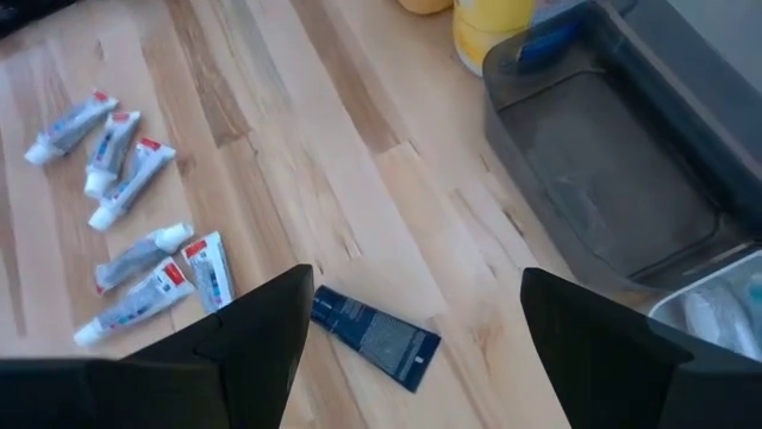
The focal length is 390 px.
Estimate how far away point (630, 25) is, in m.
0.310
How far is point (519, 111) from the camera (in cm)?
35.0
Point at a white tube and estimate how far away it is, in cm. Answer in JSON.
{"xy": [56, 141], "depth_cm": 39.3}
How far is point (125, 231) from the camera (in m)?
0.371
